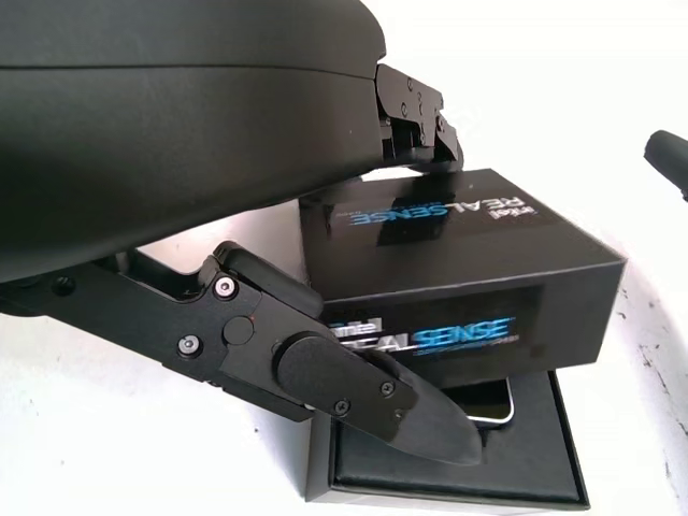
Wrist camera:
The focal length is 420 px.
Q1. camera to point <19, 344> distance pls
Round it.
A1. 6 in

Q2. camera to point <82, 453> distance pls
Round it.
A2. 6 in

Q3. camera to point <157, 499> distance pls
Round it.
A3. 6 in

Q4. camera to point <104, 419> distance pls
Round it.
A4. 6 in

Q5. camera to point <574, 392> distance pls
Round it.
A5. 8 in

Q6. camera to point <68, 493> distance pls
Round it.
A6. 6 in

